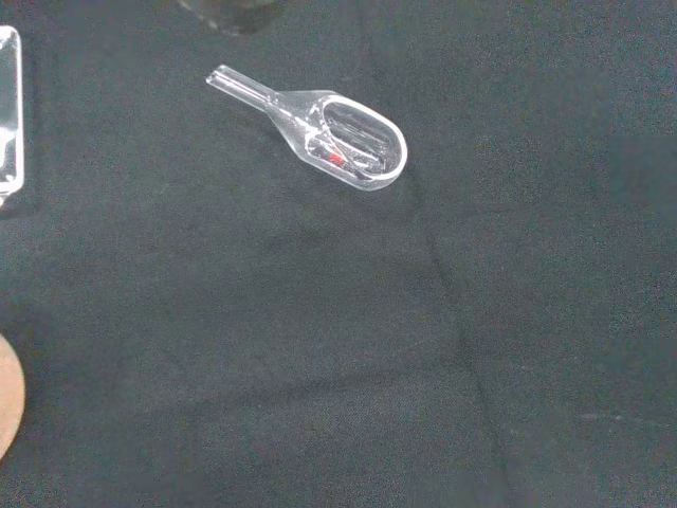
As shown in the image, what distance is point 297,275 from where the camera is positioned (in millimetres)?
292

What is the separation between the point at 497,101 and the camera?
0.349 metres

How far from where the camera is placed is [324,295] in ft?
0.948

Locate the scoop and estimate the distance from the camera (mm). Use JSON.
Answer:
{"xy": [328, 132], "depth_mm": 308}

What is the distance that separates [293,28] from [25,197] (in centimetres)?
16.4

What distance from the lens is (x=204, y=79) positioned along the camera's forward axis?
1.097ft

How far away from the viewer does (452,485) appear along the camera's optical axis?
10.22 inches

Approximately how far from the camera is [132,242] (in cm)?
29.0

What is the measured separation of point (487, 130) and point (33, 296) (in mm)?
231

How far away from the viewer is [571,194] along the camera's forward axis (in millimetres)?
328

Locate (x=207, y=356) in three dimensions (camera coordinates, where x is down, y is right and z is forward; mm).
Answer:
(43, -56, 272)

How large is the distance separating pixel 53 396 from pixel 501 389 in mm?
184

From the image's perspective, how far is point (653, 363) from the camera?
293mm

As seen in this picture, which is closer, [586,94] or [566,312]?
[566,312]

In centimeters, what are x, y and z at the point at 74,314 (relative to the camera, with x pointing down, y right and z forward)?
(2.5, -11.2, 27.3)

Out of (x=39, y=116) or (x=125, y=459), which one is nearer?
(x=125, y=459)

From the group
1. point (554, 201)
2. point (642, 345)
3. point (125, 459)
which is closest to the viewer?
point (125, 459)

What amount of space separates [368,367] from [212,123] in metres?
0.145
